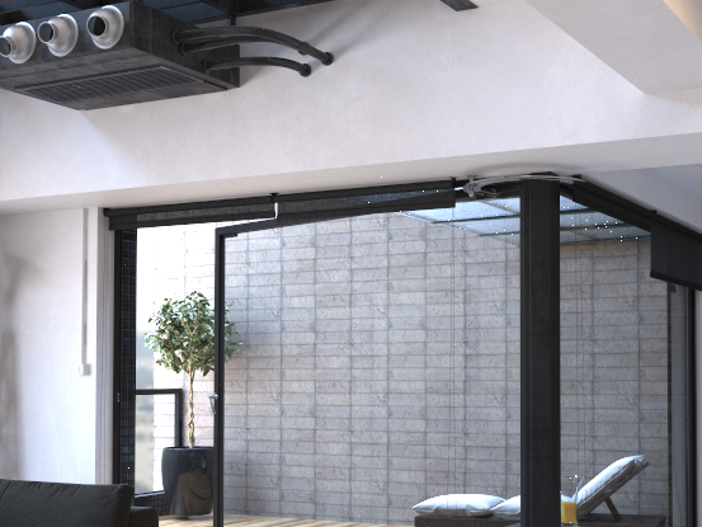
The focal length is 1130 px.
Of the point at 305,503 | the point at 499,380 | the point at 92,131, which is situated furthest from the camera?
the point at 305,503

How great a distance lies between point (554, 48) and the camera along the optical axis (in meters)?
4.54

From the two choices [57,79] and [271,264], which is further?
[271,264]

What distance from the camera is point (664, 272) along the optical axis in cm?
638

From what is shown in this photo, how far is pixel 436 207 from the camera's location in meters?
5.29

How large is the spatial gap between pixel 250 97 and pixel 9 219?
2047 millimetres

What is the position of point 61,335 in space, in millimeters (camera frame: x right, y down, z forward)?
(-1587, 405, 6359)

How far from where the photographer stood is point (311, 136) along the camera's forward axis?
5.12 metres

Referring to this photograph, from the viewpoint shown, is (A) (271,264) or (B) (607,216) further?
(A) (271,264)

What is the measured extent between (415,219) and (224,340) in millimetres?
1730

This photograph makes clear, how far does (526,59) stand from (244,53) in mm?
1425

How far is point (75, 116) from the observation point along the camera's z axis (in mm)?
5879

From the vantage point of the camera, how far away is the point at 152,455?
9.66 meters

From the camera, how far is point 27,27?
16.5 feet

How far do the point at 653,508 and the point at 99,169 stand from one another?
3.59m

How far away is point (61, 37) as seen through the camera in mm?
4876

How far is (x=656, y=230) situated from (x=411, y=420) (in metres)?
1.85

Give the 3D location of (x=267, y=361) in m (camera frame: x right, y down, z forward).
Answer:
(-0.48, 0.56, 6.52)

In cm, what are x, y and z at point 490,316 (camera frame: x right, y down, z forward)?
(66, 25, 527)

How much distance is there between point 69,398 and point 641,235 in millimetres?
3325

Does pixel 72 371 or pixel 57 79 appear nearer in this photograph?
pixel 57 79

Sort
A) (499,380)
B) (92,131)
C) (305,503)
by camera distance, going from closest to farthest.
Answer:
(499,380), (92,131), (305,503)

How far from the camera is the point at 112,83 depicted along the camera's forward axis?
5289mm
